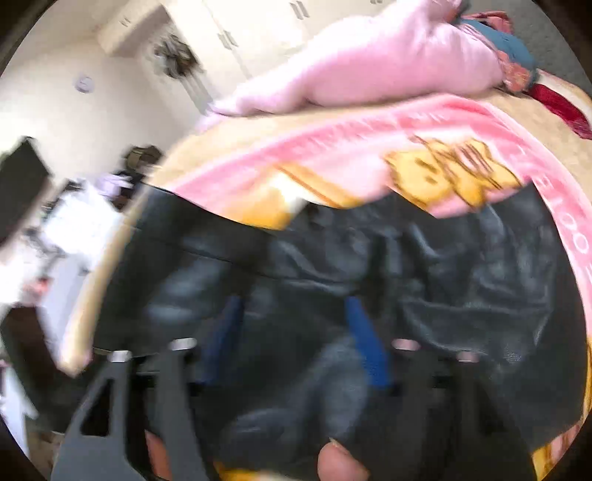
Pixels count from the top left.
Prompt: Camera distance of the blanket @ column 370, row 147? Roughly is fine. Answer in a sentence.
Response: The blanket @ column 370, row 147 sits about 374 millimetres away.

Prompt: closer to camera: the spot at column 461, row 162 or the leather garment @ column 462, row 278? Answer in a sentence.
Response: That's the leather garment @ column 462, row 278.

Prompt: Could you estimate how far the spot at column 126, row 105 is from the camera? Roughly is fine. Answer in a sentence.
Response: The spot at column 126, row 105 sits about 1843 millimetres away.

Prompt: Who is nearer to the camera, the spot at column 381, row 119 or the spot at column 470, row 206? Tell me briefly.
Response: Closer: the spot at column 470, row 206

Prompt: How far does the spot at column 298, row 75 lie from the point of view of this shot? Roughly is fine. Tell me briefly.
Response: 598 millimetres, roughly.

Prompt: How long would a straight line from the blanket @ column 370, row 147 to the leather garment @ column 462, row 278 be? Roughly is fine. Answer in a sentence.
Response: I'd say 290 millimetres.

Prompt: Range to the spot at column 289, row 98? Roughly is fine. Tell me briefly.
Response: Maybe 716 millimetres.

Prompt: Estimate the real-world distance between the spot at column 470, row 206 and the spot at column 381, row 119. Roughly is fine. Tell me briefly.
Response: Looks like 286 millimetres.

